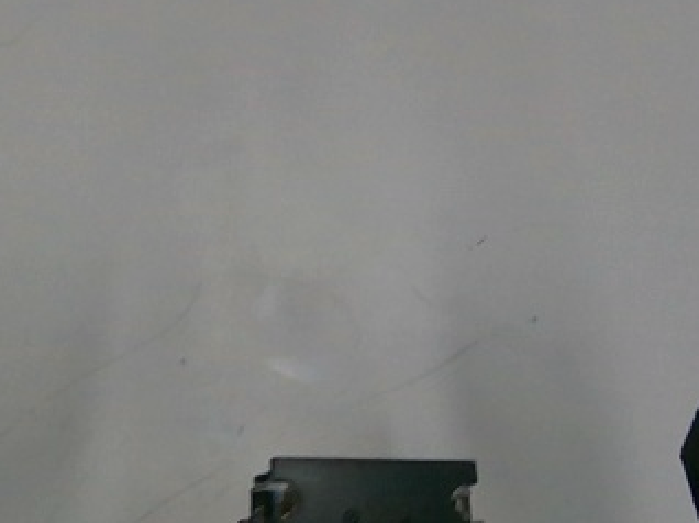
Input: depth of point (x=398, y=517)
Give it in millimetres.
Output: Looks like 132 millimetres.
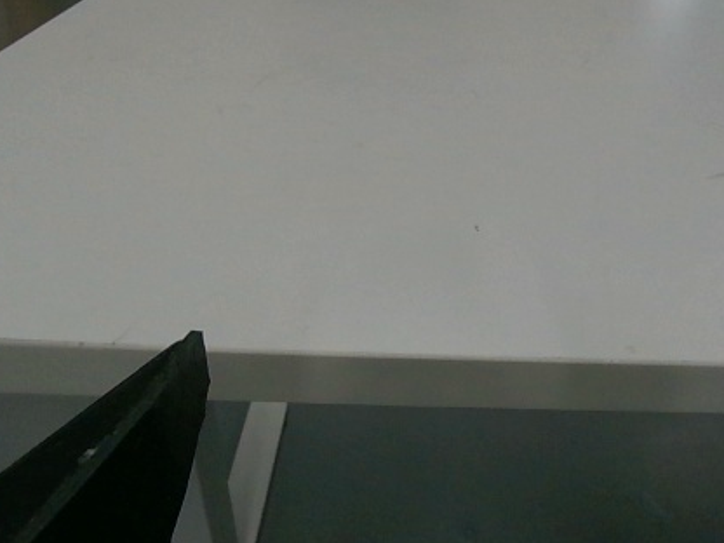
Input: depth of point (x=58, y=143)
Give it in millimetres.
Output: Looks like 401 millimetres.
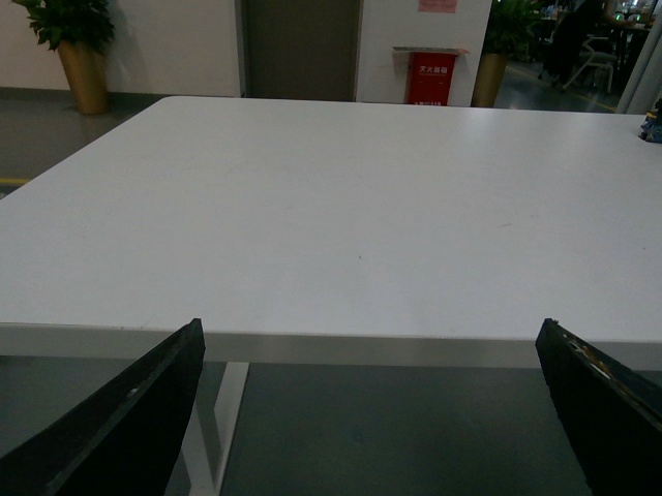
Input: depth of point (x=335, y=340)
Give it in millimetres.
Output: Looks like 249 millimetres.
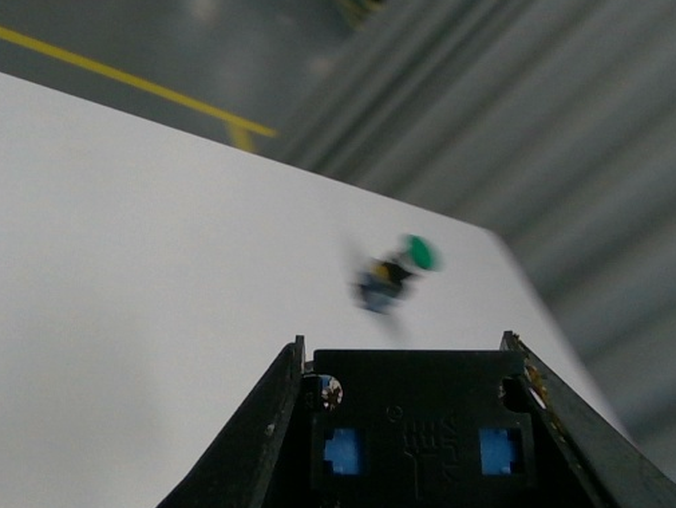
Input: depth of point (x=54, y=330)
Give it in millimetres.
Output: Looks like 319 millimetres.
